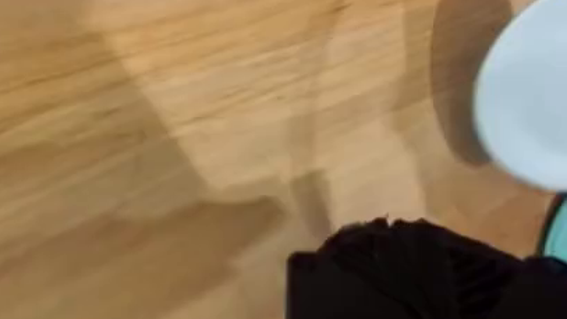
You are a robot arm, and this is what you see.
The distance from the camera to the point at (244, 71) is 20.3 cm.
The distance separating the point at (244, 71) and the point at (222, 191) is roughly 4.9 cm.
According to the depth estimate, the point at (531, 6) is 24.3 cm from the camera.
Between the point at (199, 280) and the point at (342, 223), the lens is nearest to the point at (199, 280).
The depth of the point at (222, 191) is 20.8 cm.
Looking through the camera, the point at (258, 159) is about 21.5 cm away.
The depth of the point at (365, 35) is 23.9 cm.
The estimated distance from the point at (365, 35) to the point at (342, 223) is 9.1 cm.
